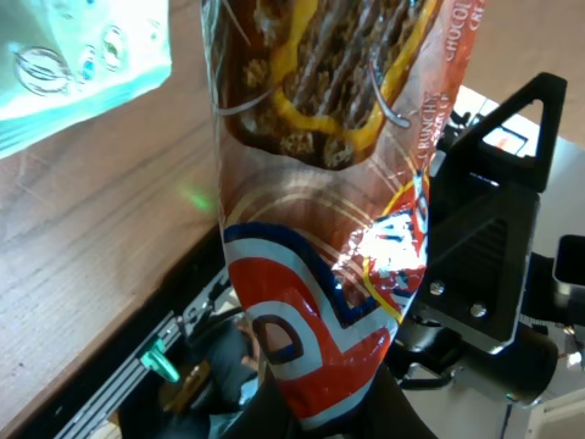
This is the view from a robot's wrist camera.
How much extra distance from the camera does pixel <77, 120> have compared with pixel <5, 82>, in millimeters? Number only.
21
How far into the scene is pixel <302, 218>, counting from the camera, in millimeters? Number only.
64
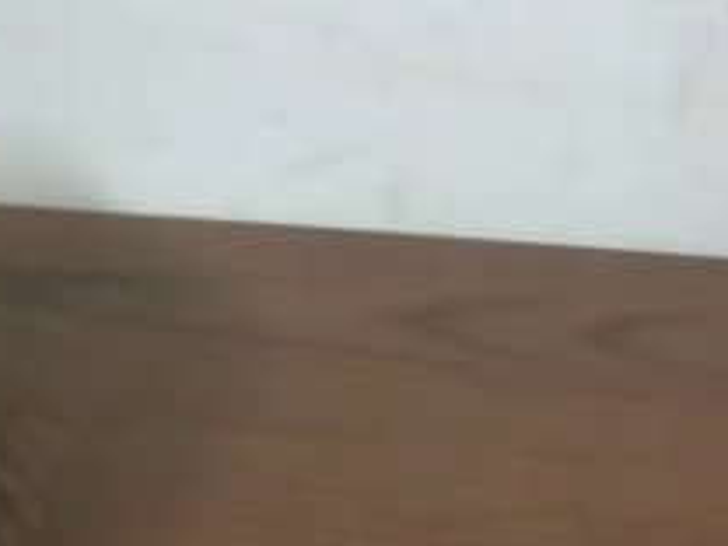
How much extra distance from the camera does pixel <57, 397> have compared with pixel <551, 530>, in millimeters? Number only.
79
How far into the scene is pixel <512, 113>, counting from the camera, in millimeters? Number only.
583
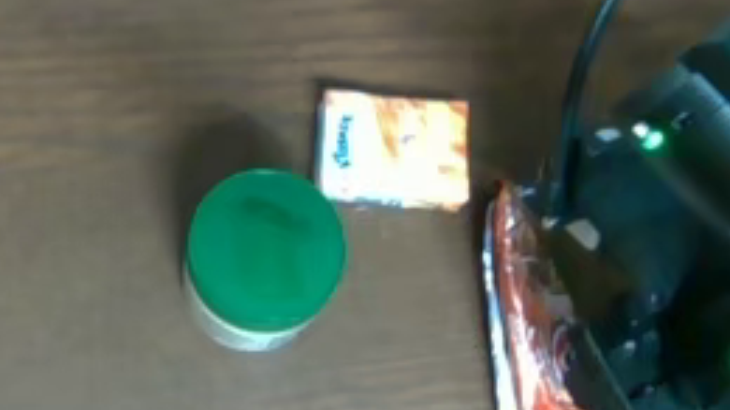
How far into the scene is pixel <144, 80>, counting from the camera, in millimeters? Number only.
473
